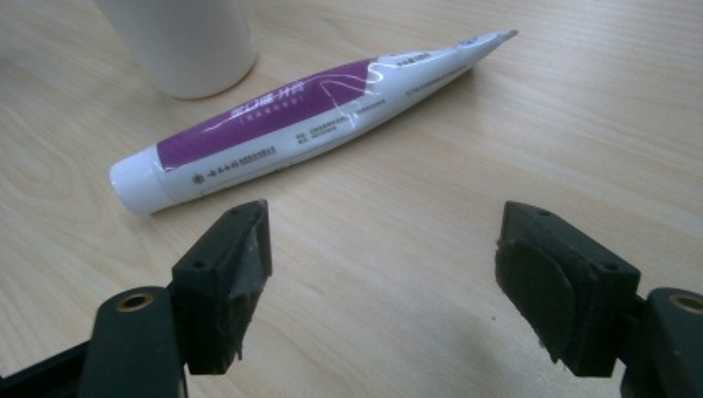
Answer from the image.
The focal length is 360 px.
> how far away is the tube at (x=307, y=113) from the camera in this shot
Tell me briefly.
Roughly 0.168m.
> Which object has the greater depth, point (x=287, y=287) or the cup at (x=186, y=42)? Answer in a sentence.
The cup at (x=186, y=42) lies farther out.
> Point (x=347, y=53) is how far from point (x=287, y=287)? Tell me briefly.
Looks like 0.159m.
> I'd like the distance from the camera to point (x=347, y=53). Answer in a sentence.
The camera is 0.234m from point (x=347, y=53).
